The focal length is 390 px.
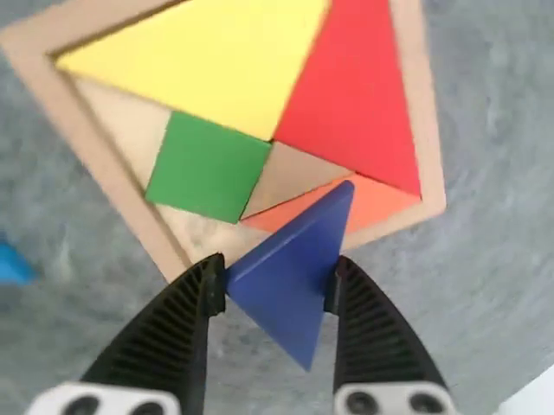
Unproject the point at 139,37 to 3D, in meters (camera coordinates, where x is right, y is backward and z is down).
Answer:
(-0.041, -0.123, -0.052)

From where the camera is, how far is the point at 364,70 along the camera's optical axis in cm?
15.1

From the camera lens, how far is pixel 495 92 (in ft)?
0.566

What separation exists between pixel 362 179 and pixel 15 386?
0.200 m

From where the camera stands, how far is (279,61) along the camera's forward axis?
0.139 m

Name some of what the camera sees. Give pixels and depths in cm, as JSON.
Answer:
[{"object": "tray", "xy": [83, 130], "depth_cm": 13.3}]

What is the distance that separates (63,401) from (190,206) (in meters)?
0.092

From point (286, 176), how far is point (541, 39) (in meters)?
0.124

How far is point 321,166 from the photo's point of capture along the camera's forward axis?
0.550ft

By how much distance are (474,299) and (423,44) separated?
18.2 centimetres

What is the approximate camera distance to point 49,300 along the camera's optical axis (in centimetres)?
17.2

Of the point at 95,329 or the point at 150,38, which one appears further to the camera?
the point at 95,329

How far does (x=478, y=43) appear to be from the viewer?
0.518 feet

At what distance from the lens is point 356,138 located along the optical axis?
0.166 m

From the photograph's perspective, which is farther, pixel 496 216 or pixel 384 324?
pixel 496 216

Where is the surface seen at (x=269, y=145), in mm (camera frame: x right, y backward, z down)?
(-1, -151, -22)

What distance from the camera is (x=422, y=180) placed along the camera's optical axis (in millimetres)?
189

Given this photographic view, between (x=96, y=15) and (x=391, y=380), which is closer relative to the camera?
(x=391, y=380)
